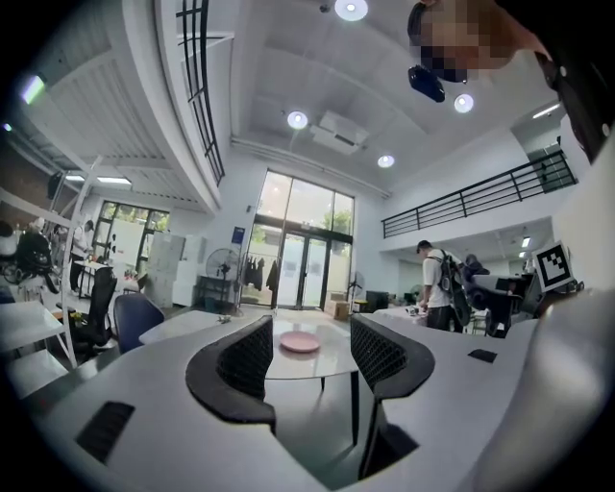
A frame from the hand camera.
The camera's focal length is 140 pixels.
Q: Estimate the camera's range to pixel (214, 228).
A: 11.6ft.
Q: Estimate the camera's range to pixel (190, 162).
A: 5.6ft.
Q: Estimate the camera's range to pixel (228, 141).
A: 11.3ft.
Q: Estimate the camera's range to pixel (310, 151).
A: 15.8ft.
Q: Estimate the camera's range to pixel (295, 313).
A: 12.6ft.
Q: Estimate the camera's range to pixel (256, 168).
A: 13.9ft.
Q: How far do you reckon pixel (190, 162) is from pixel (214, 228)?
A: 7.0ft.
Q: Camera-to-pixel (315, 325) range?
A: 3.8ft.
